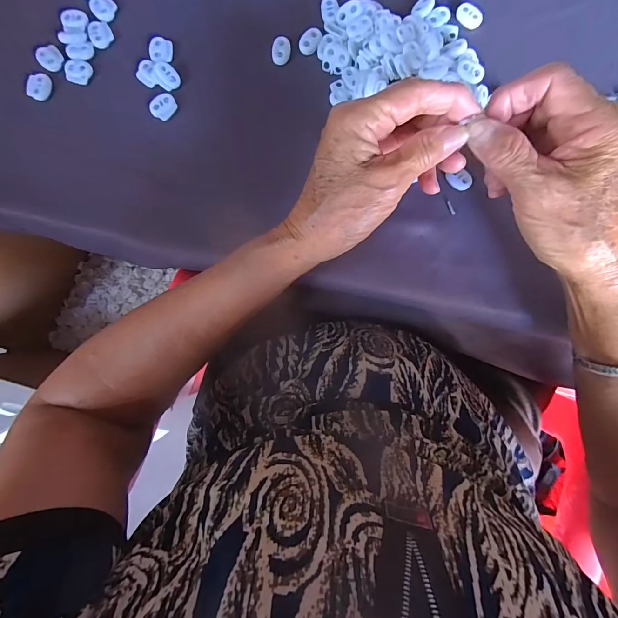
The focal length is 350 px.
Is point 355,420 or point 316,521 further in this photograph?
point 355,420

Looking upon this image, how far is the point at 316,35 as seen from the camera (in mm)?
302

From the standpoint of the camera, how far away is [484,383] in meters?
0.375

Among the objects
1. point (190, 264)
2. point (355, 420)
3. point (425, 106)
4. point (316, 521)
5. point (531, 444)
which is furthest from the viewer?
point (531, 444)

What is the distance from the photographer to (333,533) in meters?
0.174

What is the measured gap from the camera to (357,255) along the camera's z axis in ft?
0.963

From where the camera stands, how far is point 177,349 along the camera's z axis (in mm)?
245

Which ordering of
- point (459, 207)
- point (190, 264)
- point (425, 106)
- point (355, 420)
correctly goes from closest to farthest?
point (425, 106), point (355, 420), point (459, 207), point (190, 264)

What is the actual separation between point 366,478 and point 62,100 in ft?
1.287

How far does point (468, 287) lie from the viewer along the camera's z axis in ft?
0.987

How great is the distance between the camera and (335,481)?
0.200m

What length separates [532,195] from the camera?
20.1 centimetres

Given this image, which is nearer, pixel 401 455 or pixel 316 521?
pixel 316 521

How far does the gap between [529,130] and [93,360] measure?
330 mm

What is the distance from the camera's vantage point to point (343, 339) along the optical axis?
318mm

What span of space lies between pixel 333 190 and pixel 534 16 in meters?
0.277

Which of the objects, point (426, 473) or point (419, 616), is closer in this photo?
point (419, 616)

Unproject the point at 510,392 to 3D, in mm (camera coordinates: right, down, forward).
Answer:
(213, 88, 374)

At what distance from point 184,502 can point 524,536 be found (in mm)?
190

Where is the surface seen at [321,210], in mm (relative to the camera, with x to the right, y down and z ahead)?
(7, -58, 208)

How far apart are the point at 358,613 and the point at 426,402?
0.152 meters

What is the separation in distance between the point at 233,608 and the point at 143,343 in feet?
0.542

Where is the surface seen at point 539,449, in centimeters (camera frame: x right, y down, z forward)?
(24.7, 15.1, 38.0)
